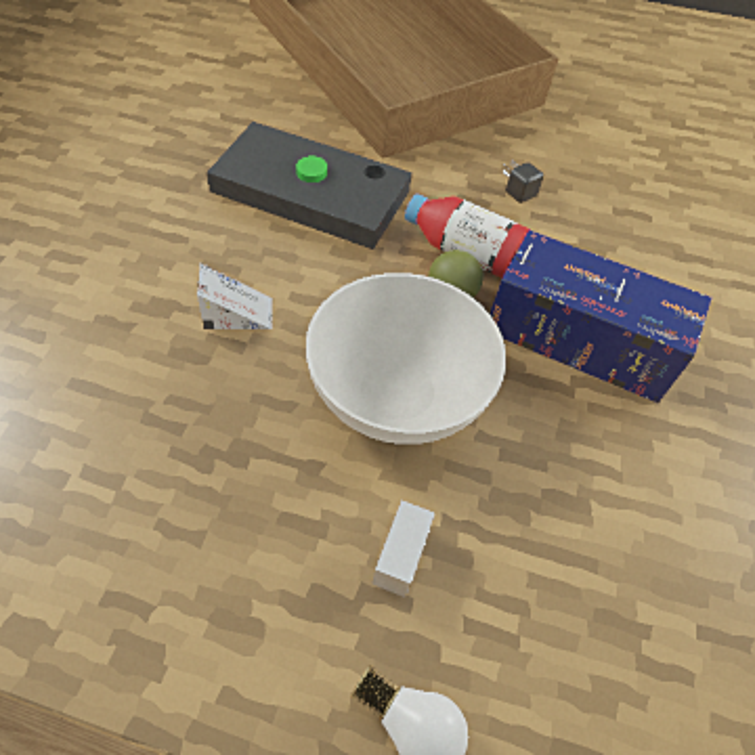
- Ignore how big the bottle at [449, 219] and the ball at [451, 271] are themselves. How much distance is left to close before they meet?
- Approx. 0.9 centimeters
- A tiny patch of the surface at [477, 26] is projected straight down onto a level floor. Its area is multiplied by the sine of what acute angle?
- Approx. 0 degrees
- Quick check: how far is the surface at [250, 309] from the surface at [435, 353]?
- Approx. 18.4 centimeters
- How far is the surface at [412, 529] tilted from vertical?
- Approx. 90 degrees
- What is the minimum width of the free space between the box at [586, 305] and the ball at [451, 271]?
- Approx. 2.0 centimeters
